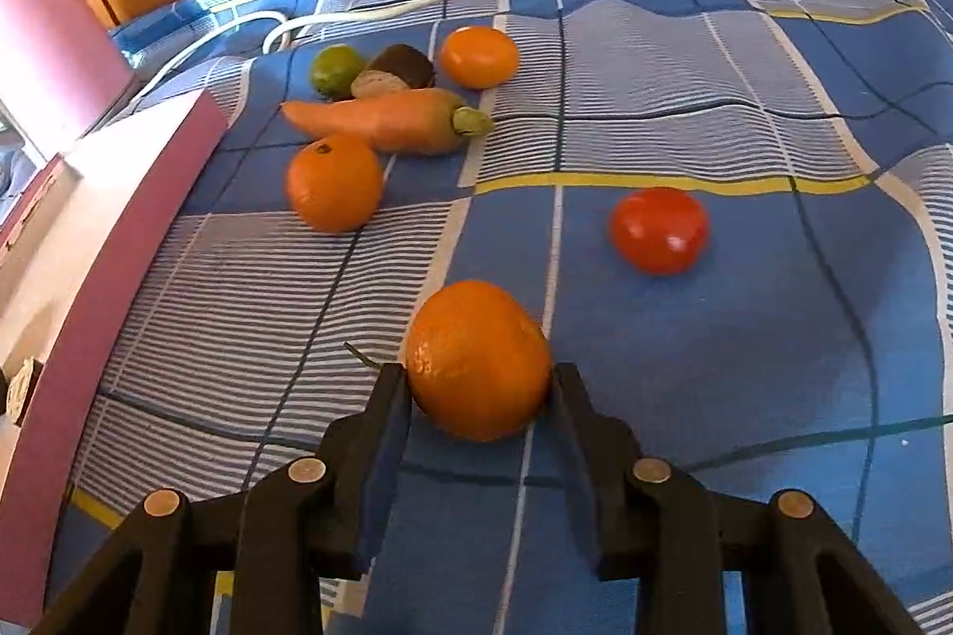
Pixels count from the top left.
[request] Would it be a mistake to say the large orange near (476, 356) is farther from the camera than the carrot?
[reply] yes
[request] To make the carrot as far from the camera as the large orange near (476, 356), which way would the carrot need to move, away from the camera or toward the camera?
[reply] toward the camera
[request] From the camera's viewpoint, on which side of the carrot is the red tomato near (658, 230) not located: right or left?
[reply] left
[request] Would nudging the red tomato near (658, 230) rightward in the camera's view give it more room from the carrot?
[reply] yes
